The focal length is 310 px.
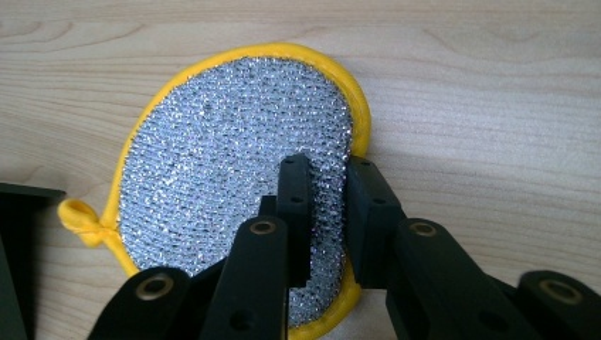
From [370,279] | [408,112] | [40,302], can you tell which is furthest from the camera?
[40,302]

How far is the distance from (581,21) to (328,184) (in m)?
0.112

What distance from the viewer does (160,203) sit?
10.1 centimetres

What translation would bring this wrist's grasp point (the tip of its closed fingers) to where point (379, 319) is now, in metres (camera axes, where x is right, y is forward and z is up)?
(0.021, 0.002, -0.049)

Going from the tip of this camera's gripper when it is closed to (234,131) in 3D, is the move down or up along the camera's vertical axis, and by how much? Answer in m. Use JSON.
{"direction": "up", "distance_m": 0.019}

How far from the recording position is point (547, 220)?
0.104 meters

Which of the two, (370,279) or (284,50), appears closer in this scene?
(370,279)

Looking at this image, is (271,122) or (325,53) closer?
(271,122)

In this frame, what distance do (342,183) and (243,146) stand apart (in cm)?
3.4

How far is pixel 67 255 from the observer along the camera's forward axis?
16.9 centimetres

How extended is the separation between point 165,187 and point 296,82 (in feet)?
0.182

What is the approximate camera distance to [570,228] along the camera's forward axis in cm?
10.1

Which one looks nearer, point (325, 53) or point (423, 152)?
point (423, 152)

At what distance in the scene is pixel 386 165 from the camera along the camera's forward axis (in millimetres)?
124

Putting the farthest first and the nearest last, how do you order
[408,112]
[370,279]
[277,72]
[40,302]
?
[40,302] > [408,112] > [277,72] > [370,279]

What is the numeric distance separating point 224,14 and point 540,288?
0.568 ft

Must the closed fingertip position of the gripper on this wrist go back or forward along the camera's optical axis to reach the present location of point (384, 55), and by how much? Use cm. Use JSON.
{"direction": "forward", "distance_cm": 2.0}

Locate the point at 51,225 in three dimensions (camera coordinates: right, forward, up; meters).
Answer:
(-0.143, 0.177, -0.033)

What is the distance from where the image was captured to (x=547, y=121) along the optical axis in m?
0.109

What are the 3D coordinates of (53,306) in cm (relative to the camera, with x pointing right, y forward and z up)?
(-13.3, 16.5, -7.4)

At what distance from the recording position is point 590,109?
0.347 feet

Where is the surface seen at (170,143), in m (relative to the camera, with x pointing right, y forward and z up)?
(-0.044, 0.105, 0.009)

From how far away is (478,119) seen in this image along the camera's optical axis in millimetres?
116

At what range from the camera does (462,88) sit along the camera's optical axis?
0.120 meters

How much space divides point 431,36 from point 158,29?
0.149 meters

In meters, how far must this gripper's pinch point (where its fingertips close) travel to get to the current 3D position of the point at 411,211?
0.036

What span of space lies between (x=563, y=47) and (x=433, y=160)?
2.41 inches
